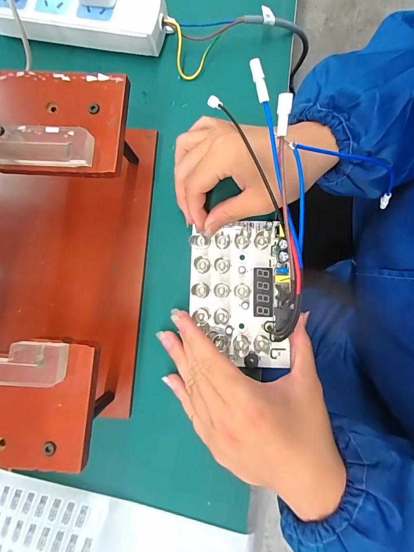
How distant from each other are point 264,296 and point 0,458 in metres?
0.20

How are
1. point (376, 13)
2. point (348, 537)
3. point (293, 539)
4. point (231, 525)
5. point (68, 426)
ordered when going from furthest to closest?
point (376, 13)
point (231, 525)
point (293, 539)
point (348, 537)
point (68, 426)

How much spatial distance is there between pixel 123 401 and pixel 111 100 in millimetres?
239

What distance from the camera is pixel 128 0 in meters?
0.29

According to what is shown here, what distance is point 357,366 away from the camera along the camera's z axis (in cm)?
42.0

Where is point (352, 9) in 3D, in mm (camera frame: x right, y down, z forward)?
(513, -941, 1006)

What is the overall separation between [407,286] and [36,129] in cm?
32.7

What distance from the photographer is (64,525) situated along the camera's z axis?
0.28 metres

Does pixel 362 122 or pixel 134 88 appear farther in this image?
pixel 134 88

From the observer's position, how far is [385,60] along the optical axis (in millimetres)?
224

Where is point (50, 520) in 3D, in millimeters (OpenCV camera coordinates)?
(-118, 183, 287)

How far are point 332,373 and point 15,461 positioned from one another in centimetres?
33.9

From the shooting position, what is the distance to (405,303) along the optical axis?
304mm

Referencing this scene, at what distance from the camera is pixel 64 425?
20.9cm

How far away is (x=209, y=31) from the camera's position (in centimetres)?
28.9

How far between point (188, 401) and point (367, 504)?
0.14 metres

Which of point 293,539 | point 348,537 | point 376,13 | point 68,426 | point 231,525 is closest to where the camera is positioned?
point 68,426

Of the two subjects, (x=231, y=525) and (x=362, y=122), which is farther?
(x=231, y=525)

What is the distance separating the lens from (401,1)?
0.96 meters

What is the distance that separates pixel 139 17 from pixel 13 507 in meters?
0.44

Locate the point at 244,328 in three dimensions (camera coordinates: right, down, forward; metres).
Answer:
(0.034, 0.043, 0.294)

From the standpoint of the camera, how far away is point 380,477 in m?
0.24
